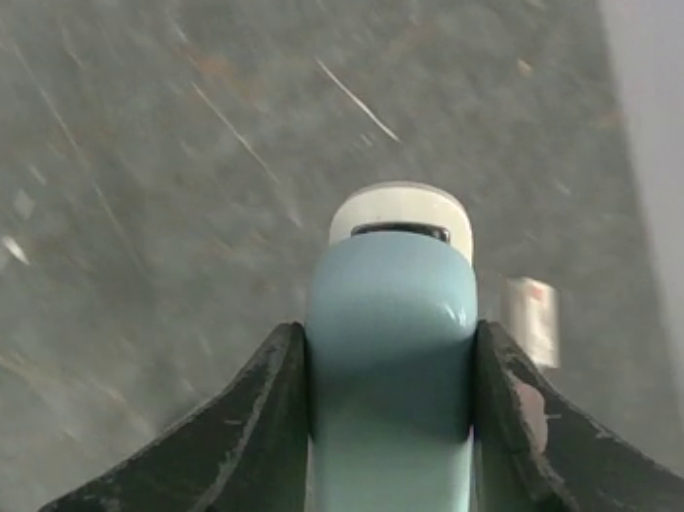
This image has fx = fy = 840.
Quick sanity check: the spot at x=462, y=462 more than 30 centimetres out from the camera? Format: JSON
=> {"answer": false}
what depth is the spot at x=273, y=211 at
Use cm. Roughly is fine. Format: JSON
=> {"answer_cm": 41}
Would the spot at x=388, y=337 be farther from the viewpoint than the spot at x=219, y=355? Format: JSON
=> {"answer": false}
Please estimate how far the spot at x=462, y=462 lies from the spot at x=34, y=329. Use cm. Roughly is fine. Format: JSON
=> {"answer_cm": 21}
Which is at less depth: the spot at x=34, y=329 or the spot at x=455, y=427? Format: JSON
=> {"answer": "spot at x=455, y=427"}
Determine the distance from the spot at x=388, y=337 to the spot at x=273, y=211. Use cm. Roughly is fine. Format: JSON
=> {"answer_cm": 28}
